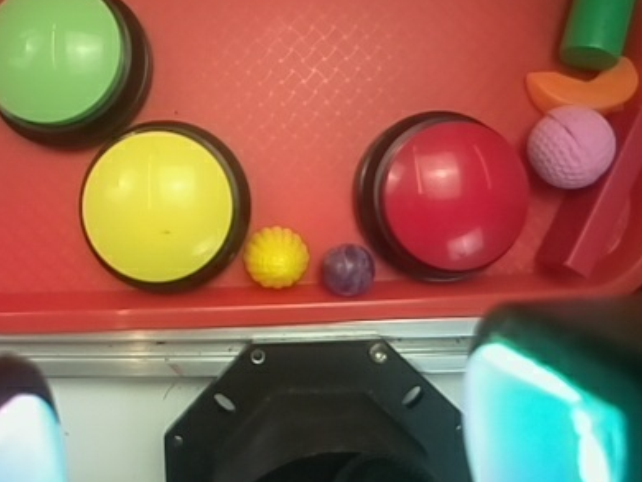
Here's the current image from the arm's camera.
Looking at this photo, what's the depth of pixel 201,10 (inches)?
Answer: 10.9 inches
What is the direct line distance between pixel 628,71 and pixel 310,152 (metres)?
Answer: 0.178 metres
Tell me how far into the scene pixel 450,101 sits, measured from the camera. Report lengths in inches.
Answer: 11.6 inches
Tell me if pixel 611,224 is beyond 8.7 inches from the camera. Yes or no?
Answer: Yes
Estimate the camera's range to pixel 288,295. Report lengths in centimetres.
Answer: 27.9 centimetres
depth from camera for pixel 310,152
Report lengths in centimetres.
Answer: 28.6 centimetres
